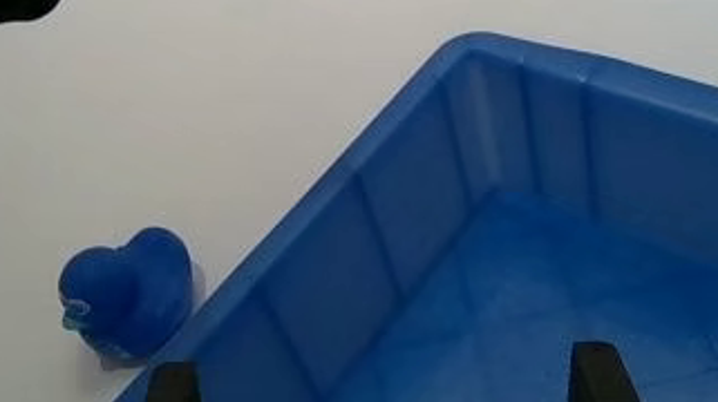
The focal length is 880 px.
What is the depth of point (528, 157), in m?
0.319
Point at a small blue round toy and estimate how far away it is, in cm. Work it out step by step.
Pixel: (126, 295)
Opposite edges: (64, 320), (191, 277)
Apparent size = √((191 - 64)² + (320 - 277)²) = 134 px
True size ≈ 4.8 cm
Distance = focal length × true size / apparent size = 880 × 4.8 / 134 = 31.5 cm
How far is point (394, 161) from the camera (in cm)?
29.0
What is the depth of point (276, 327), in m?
0.268
